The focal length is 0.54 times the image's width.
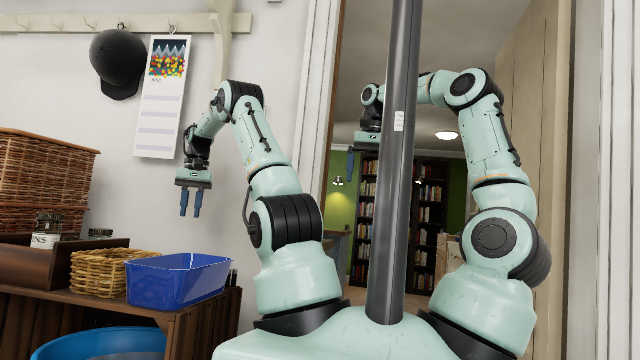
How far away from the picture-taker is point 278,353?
390 mm

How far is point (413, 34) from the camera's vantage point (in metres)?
0.567

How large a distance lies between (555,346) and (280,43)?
4.102 feet

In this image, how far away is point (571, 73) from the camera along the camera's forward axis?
184.6 centimetres

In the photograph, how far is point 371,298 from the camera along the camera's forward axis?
1.562 feet

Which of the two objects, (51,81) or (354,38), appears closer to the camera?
(51,81)

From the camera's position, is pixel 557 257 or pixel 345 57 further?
pixel 345 57

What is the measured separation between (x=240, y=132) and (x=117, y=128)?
76.0cm

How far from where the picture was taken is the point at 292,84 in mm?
1125

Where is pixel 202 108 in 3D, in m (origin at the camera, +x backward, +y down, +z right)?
(-1.170, -0.237, -0.390)

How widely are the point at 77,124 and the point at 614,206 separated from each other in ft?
5.488

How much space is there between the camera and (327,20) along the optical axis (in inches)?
43.75

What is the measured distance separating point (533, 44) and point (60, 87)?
176.3cm

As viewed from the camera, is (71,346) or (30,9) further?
(30,9)

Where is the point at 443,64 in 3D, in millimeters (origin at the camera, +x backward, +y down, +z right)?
(-2743, -897, 959)

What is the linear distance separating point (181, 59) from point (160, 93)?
0.132 metres

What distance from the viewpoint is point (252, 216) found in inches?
22.81

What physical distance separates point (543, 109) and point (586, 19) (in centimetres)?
28.5

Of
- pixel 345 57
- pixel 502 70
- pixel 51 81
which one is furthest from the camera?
pixel 345 57

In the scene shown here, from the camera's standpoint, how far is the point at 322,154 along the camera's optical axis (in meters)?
1.081

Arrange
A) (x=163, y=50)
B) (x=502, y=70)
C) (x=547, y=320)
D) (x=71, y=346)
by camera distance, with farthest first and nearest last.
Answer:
1. (x=502, y=70)
2. (x=163, y=50)
3. (x=547, y=320)
4. (x=71, y=346)

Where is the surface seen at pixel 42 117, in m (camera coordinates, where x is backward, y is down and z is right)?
(-1.279, -0.226, -1.006)

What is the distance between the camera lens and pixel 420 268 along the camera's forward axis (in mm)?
5633
